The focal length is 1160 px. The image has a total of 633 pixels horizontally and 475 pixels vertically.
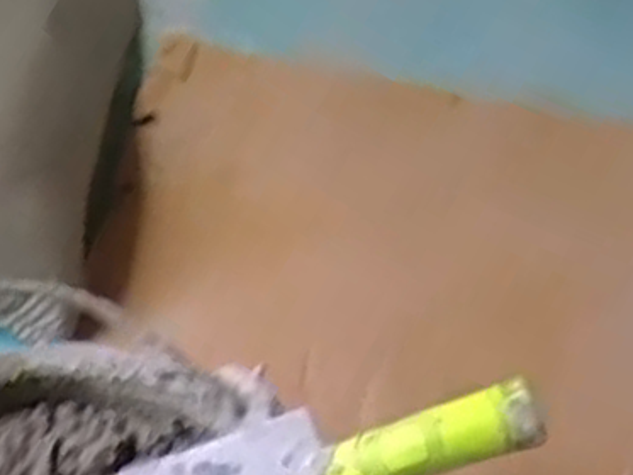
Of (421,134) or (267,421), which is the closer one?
(267,421)

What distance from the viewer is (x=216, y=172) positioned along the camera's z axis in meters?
1.080

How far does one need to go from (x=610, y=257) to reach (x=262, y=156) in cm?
31.9

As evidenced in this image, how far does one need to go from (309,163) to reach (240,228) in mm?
88

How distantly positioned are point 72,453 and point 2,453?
0.139 feet

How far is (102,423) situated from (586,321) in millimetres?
495

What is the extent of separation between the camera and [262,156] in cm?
108.6

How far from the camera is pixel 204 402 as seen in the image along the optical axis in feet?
2.318

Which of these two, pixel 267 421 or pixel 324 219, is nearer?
pixel 267 421

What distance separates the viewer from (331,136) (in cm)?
108.6

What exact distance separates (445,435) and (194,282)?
515 millimetres

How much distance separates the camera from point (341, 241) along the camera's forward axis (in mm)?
1069

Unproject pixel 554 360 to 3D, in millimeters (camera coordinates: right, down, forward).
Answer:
(196, 103, 1040)

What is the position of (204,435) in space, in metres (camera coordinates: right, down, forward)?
(-0.069, 0.122, 0.718)

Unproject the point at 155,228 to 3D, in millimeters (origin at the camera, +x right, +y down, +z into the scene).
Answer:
(-151, -8, 1085)

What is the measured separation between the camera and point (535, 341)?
104.4 cm

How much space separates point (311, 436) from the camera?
688 millimetres

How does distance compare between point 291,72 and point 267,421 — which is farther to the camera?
point 291,72

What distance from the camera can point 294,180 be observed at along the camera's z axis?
1082 millimetres

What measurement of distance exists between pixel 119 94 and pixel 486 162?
34.4cm

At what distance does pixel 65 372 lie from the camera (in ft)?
2.310
